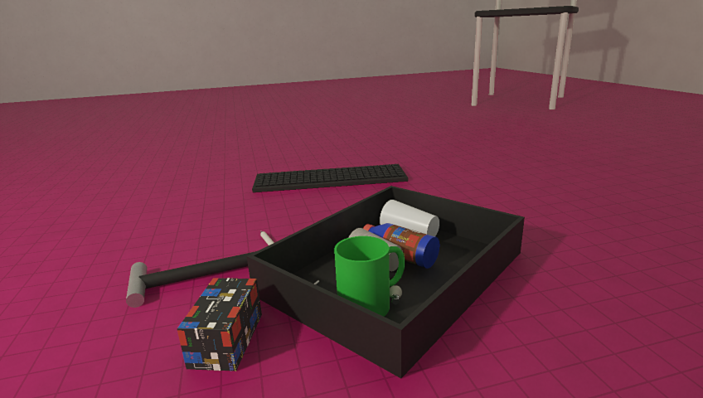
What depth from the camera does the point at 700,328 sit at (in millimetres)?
604

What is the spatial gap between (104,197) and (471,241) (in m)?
0.986

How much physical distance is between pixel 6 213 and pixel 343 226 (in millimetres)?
914

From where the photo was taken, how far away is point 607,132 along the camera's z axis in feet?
5.395

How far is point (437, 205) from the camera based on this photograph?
2.957 feet

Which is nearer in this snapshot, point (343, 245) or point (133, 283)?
point (343, 245)

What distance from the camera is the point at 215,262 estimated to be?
785 millimetres

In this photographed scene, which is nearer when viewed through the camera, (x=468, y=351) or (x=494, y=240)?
(x=468, y=351)

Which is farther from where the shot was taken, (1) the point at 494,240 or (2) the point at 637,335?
(1) the point at 494,240

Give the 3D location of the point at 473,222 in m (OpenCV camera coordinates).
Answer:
(0.243, 0.047, 0.857)

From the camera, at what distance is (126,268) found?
2.716 ft

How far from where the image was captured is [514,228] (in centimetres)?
76.0

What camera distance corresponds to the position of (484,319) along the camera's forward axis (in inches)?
25.26

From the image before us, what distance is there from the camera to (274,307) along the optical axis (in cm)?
68.9

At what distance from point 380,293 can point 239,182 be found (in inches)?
30.22

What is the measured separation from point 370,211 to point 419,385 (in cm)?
44.5

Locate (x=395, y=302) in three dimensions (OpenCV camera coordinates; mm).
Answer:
(69, 160, 670)
